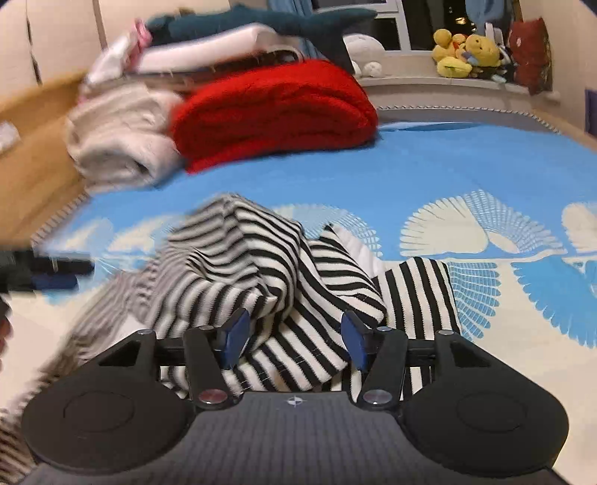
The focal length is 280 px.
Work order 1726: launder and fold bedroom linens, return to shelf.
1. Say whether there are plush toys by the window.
Yes, there are plush toys on the windowsill.
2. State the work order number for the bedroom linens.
Work order 1726
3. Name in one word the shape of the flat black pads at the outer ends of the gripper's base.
Round
4. Camera distance of point (526, 345)? Report lengths in centimeters. Number only.
17.5
5. Does the spot seen at (119, 138) fall at a range of less than 40 centimeters from the camera? Write 1 for yes and 0 for no.
0
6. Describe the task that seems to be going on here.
Someone seems to be handling or folding a striped piece of fabric on a bed.
7. What's the range from the camera to point (72, 178)? Report lengths in centimeters. Number only.
90.0
8. Find the depth of the folded red blanket seen at (276, 108). Report lengths in centimeters. Number only.
62.1
